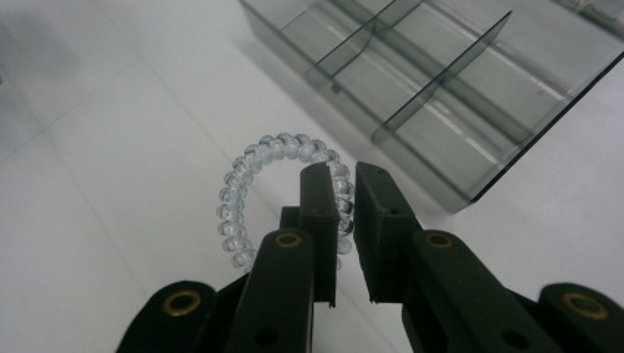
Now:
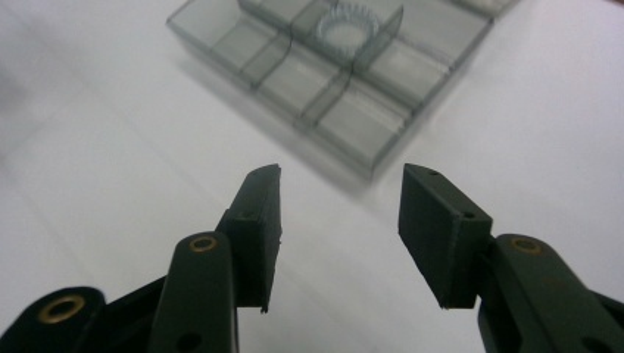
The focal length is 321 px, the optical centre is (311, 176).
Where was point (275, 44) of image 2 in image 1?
[355, 38]
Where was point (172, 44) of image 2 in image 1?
[236, 23]
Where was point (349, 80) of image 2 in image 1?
[435, 89]
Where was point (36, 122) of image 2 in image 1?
[83, 92]
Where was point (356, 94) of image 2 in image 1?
[439, 105]
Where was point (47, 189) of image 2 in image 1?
[91, 167]
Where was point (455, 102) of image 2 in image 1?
[556, 129]
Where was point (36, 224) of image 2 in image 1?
[77, 204]
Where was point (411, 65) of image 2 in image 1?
[507, 79]
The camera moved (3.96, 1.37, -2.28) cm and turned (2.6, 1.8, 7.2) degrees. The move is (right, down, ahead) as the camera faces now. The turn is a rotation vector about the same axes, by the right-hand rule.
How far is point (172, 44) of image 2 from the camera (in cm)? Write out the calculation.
Match in image 1: (236, 23)
Lens distortion: small
Without the rotation = (236, 23) rotated by (-2.6, -1.8, -7.2) degrees = (209, 50)
Parallax in x = 209 - 172 = 37 px
Pixels from centre = 209 - 311 = -102 px
Depth = (focal length · move right - pixels from centre · move ahead) / parallax = (321 · 3.96 - (-102) · (-2.28)) / 37 = (1271.16 - 232.56) / 37 = 1038.6 / 37 = 28.1 cm
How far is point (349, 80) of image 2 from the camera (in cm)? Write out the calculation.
Match in image 1: (435, 89)
Lens distortion: small
Without the rotation = (435, 89) rotated by (-2.6, -1.8, -7.2) degrees = (412, 91)
Parallax in x = 412 - 349 = 63 px
Pixels from centre = 412 - 311 = 101 px
Depth = (focal length · move right - pixels from centre · move ahead) / parallax = (321 · 3.96 - 101 · (-2.28)) / 63 = (1271.16 - (-230.28)) / 63 = 1501.44 / 63 = 23.8 cm
